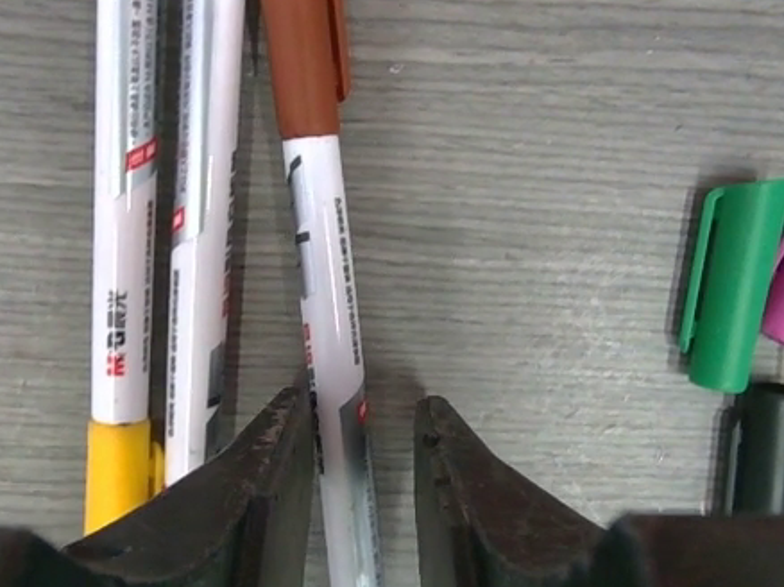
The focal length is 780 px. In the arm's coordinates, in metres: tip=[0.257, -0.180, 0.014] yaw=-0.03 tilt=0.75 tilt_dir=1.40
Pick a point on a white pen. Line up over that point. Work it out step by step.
White pen: pixel (330, 299)
Spot straight below the gripper: (358, 414)
Gap right in the image ~ -0.006 m
Gap up in the image ~ 0.023 m
Image right, in the arm's axes = (cos(yaw), sin(yaw)) = (cos(-0.03), sin(-0.03)) = (1.000, -0.030)
Image up, in the arm's axes = (-sin(yaw), cos(yaw)) = (0.030, 1.000)
Move = gap right * image right + gap up * image up = -0.006 * (1.000, -0.030) + 0.023 * (0.030, 1.000) = (-0.005, 0.023) m
Target = tip + move = (0.257, -0.180) + (-0.005, 0.023) = (0.252, -0.157) m
Length of the move = sqrt((-0.005)**2 + 0.023**2) = 0.024 m
Lined up before moving (within 0.02 m)? 0.024 >= 0.02, so no
